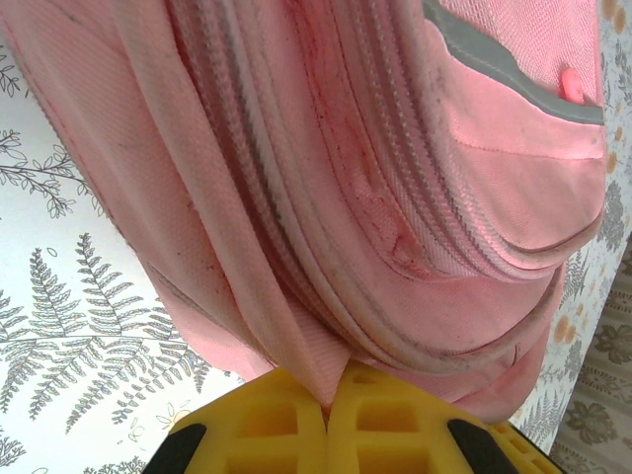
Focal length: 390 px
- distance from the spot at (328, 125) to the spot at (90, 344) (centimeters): 18
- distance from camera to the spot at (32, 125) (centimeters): 16
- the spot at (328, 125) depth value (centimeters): 8
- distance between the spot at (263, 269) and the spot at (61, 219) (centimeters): 15
